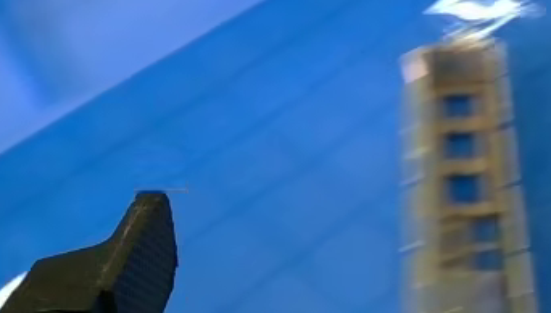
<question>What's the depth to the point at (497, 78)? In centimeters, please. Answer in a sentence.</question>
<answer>From the viewpoint of this photo, the point at (497, 78) is 25 centimeters away.</answer>
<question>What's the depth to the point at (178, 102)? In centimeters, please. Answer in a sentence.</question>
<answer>From the viewpoint of this photo, the point at (178, 102) is 30 centimeters away.</answer>
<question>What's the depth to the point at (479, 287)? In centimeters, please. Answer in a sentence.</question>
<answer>From the viewpoint of this photo, the point at (479, 287) is 21 centimeters away.</answer>
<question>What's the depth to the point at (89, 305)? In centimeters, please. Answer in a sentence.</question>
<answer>From the viewpoint of this photo, the point at (89, 305) is 12 centimeters away.</answer>
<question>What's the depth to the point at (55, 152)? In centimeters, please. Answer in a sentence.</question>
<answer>From the viewpoint of this photo, the point at (55, 152) is 30 centimeters away.</answer>
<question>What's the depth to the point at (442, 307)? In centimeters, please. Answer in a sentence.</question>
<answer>From the viewpoint of this photo, the point at (442, 307) is 21 centimeters away.</answer>
